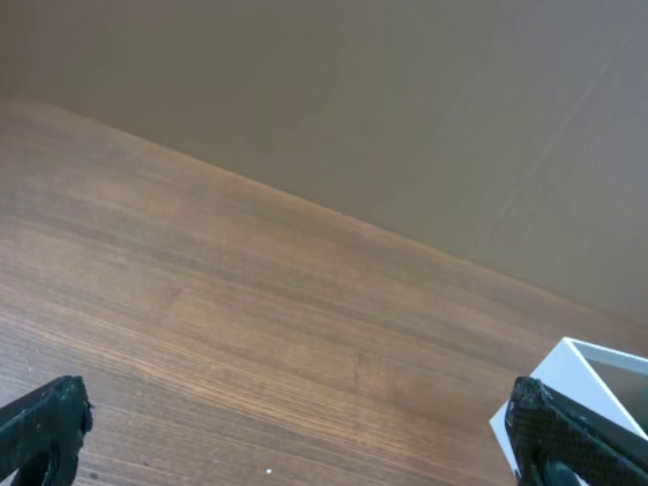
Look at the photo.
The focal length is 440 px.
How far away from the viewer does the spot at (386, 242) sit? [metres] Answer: 0.613 m
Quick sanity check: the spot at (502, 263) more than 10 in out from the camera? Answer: yep
